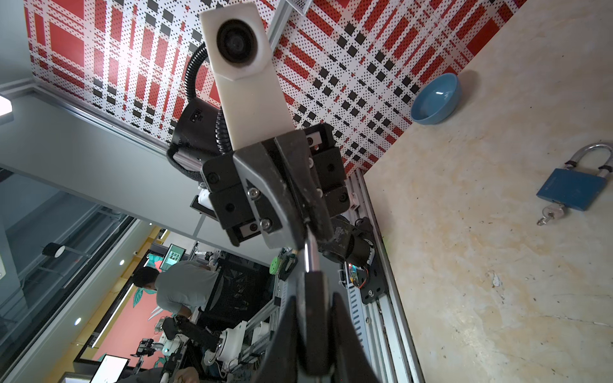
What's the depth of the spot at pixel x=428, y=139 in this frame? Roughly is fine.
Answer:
52 cm.
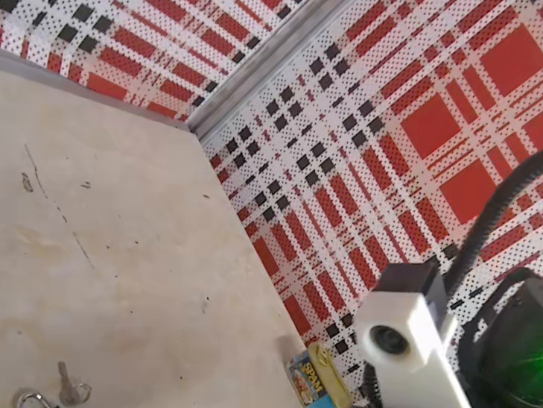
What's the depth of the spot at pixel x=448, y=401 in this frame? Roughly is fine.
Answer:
25 cm.
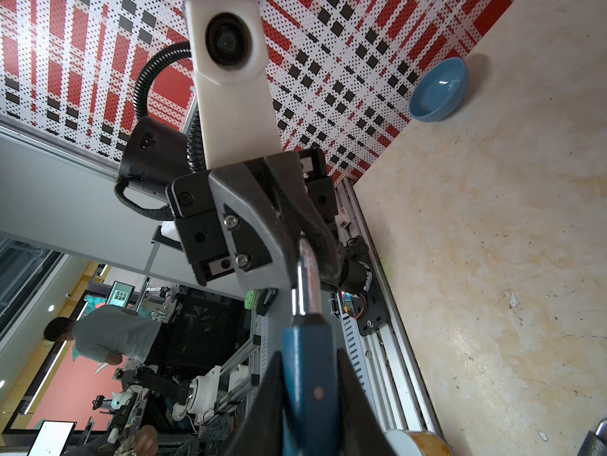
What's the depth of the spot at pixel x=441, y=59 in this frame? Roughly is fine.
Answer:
56 cm.
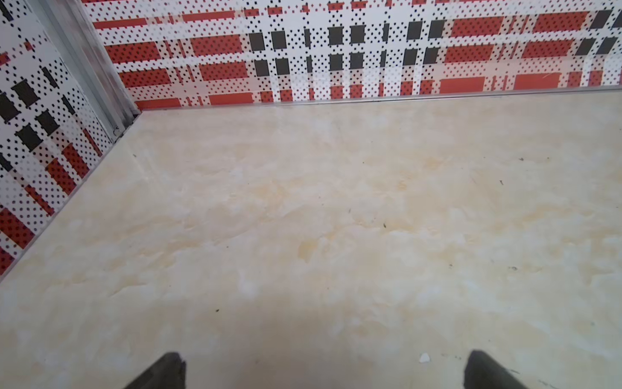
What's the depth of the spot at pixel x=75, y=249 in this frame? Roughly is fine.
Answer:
26 cm.
